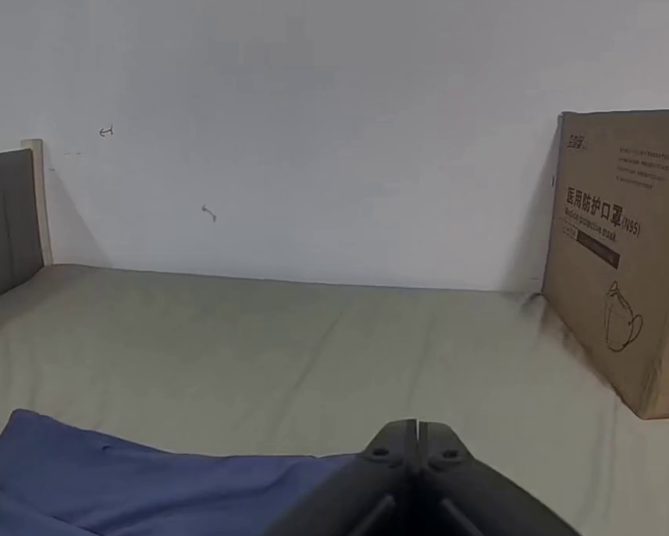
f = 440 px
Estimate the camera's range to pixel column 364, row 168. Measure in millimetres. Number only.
1106

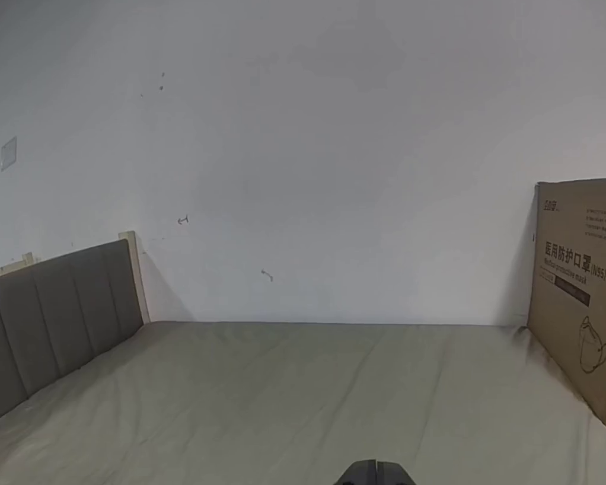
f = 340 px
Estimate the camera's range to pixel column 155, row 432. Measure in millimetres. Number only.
573

